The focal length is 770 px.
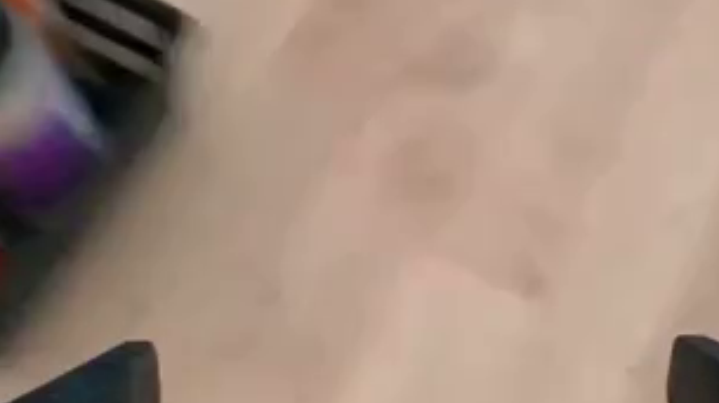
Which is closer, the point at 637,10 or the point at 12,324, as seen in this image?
the point at 12,324

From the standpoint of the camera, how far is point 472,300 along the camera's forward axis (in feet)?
0.94

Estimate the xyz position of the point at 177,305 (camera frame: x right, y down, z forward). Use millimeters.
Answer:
(-70, 40, 290)

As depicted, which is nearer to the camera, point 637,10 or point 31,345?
point 31,345

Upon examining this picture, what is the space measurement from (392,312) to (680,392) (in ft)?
0.61

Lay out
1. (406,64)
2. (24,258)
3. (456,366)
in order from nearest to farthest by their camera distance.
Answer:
1. (24,258)
2. (456,366)
3. (406,64)

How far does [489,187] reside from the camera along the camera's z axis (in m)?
0.30

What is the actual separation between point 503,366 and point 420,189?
76mm

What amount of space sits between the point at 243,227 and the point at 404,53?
10.1cm

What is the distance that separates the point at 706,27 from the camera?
0.33 m

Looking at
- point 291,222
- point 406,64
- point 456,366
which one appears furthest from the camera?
point 406,64

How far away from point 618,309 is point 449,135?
94mm

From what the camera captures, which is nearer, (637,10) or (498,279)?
(498,279)

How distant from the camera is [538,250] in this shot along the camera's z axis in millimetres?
294

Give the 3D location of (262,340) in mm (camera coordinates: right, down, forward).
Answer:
(-36, 52, 284)

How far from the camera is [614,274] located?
0.953 ft

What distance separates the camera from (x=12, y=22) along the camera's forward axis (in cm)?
22.2

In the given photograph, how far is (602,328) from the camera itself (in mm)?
283

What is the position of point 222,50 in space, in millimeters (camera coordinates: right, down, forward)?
(-59, -65, 330)

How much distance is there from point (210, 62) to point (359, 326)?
0.13m

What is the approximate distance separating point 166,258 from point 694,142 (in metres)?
0.21

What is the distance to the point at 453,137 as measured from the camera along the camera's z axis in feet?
1.02

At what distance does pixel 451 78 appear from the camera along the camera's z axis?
32.2 cm
